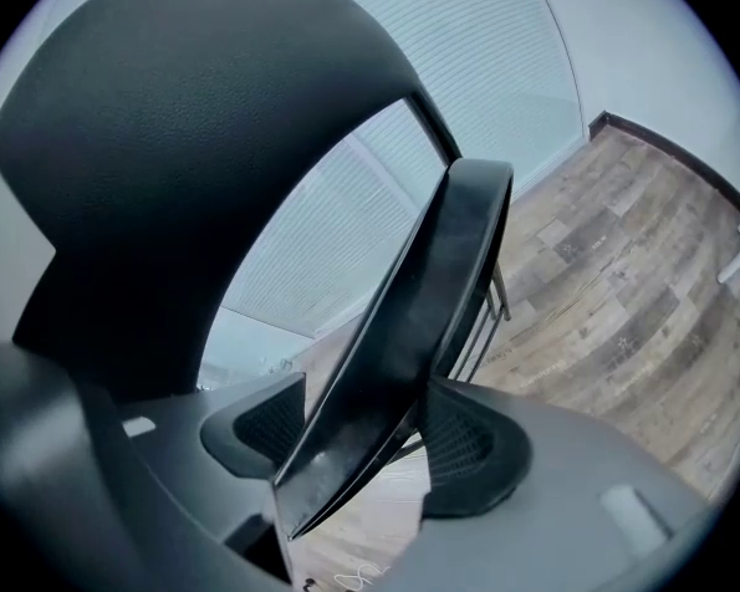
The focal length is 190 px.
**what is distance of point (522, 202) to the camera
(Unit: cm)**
approximately 74.0 centimeters

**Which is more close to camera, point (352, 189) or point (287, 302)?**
point (352, 189)

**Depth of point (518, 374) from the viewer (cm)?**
approximately 55.6 centimeters

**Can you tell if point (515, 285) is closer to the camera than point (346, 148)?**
no

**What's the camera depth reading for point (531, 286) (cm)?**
approximately 62.3 centimeters

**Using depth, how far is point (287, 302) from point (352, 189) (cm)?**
approximately 77.0 centimeters

